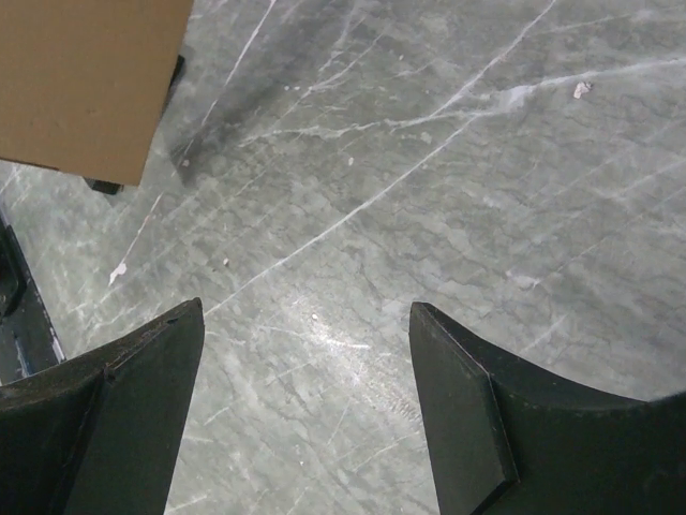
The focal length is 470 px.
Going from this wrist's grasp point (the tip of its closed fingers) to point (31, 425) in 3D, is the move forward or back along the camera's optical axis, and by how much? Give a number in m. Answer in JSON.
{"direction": "back", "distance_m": 0.089}

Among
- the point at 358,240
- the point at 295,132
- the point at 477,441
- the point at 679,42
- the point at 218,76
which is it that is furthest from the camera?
the point at 218,76

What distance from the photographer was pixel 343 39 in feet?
1.110

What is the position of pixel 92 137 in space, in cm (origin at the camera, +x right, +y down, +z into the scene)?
(-18.3, -8.7, 33.1)

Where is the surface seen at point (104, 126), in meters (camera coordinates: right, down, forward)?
(-0.173, -0.095, 0.328)

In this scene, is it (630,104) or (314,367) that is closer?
(630,104)

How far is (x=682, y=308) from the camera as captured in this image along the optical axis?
211mm

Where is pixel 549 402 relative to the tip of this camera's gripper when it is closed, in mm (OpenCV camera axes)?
(41, 3, -81)

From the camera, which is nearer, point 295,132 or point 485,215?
point 485,215

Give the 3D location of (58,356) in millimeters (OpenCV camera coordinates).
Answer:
(-309, 108, 490)

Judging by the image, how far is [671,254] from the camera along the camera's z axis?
8.50 inches

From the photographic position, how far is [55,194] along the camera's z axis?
54.9 centimetres

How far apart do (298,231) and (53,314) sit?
35.4cm

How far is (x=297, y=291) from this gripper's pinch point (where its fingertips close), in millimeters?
180

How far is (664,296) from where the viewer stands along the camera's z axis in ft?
0.706

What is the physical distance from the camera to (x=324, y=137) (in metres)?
0.335

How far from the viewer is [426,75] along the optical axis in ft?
0.977

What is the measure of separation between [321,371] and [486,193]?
0.501ft

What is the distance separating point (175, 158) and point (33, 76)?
146 millimetres

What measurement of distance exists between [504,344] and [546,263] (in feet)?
0.157

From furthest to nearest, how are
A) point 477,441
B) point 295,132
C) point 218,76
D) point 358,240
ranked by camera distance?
point 218,76, point 295,132, point 358,240, point 477,441

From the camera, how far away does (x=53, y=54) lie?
11.29 inches

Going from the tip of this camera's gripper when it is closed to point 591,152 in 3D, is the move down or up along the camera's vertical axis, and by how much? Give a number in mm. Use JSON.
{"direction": "up", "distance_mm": 71}

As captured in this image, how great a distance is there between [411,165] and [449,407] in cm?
21.3

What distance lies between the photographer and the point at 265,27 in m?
0.386

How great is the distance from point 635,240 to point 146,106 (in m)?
0.316

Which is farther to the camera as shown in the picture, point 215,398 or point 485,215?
point 215,398
